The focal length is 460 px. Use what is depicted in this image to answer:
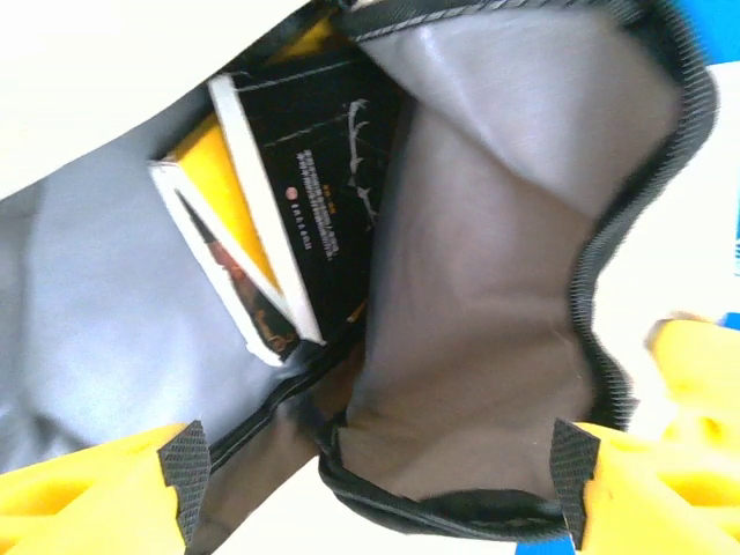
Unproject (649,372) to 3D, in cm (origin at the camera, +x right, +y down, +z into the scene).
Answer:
(8.7, 3.0, 14.0)

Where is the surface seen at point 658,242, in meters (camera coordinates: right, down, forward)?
(0.088, -0.011, 0.138)

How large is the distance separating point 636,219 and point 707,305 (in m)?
0.04

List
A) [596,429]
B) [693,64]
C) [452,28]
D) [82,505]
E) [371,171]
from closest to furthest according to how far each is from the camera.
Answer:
[82,505] → [596,429] → [693,64] → [452,28] → [371,171]

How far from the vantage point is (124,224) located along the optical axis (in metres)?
0.21

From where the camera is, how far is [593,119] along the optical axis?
0.496 ft

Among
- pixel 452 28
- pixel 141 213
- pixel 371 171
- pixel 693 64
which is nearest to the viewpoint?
pixel 693 64

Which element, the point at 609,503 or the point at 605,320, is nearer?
the point at 609,503

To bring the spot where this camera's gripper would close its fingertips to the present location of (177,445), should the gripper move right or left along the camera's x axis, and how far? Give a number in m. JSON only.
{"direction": "left", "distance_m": 0.037}

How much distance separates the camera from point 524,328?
0.18 m

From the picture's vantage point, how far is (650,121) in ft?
0.46

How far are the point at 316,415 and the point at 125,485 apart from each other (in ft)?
0.92

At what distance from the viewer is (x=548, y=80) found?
15.5cm

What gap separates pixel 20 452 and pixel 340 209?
18.9 cm

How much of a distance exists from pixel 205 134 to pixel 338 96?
7.7 centimetres

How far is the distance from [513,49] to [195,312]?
20.4 cm

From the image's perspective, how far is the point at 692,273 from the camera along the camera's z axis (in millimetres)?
139

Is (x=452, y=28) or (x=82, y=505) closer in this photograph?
(x=82, y=505)

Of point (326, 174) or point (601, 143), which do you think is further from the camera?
point (326, 174)

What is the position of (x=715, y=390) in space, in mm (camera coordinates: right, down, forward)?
(94, 31, 122)

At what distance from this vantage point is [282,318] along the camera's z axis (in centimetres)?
29.2

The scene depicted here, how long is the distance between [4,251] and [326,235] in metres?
0.15

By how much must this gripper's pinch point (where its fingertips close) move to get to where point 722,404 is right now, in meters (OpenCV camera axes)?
(0.093, -0.001, 0.027)

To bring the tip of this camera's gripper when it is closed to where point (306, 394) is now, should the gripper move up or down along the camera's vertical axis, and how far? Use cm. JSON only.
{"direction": "down", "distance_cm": 5.0}

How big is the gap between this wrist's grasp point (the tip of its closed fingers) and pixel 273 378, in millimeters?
231

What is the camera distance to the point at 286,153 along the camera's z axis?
8.90 inches

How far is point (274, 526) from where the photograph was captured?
35.1 cm
